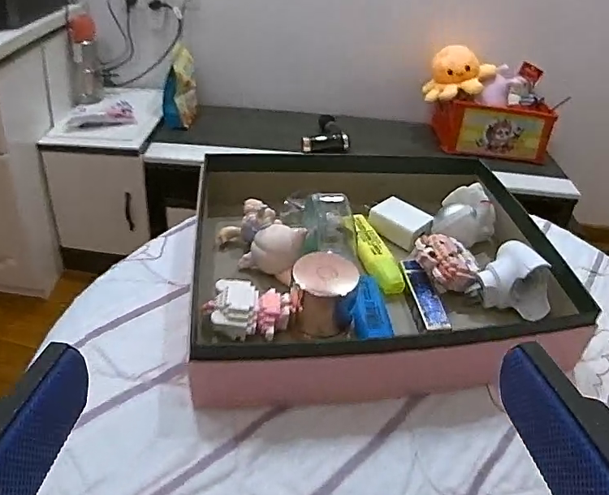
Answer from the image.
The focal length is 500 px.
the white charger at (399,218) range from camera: 44.5 centimetres
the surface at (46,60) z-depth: 113.7 centimetres
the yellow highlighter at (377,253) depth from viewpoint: 41.3 centimetres
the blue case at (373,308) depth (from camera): 36.1 centimetres
